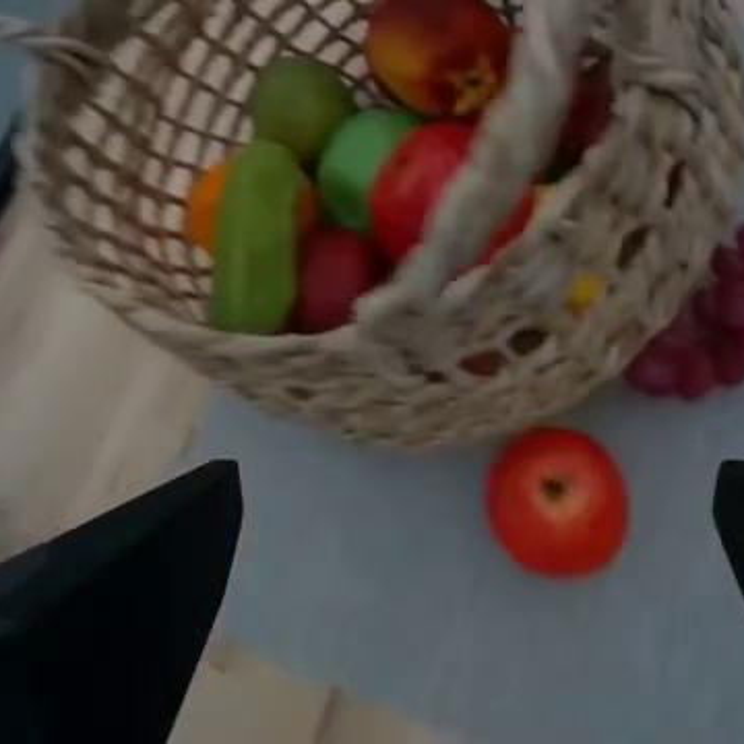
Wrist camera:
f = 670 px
Q1. Which is more close to camera, the basket or the fruit at (x=559, y=505)?
A1. the basket

Q2. In the real world, how wide is the fruit at (x=559, y=505)? (in m)
A2. around 0.069 metres

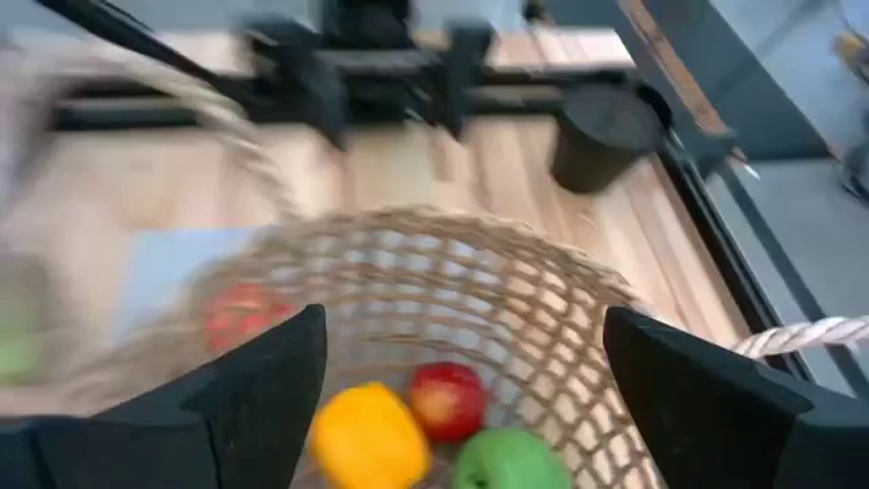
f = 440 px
Q3. In the real world, how wide is the red apple at (x=448, y=395)? (in m)
A3. around 0.054 metres

